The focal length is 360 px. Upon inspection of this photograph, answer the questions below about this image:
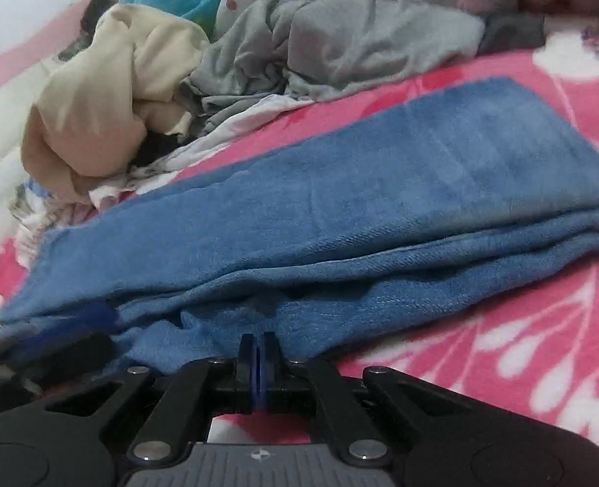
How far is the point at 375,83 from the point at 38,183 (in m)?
0.515

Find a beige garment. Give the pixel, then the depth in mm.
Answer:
(106, 100), 413 mm

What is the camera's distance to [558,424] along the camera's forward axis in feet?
0.269

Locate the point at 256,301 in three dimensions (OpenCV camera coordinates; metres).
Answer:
(-0.019, 0.026, 0.167)

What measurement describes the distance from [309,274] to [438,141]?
0.122m

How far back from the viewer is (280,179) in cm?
24.6

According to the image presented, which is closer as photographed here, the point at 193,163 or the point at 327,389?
the point at 327,389

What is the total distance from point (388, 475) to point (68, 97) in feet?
1.729

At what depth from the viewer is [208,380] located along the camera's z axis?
8.8cm

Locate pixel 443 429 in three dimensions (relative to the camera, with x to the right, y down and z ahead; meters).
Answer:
(0.030, 0.036, 0.063)

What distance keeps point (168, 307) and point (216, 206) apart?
97 mm

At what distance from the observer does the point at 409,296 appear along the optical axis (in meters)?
0.133

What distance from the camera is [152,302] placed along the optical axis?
7.31 inches

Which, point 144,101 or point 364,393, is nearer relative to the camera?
point 364,393

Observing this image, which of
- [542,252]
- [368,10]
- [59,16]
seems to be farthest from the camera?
[59,16]

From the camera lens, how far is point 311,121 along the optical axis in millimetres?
382

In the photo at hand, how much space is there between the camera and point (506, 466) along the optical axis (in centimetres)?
4.9

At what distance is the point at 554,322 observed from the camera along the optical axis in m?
0.106
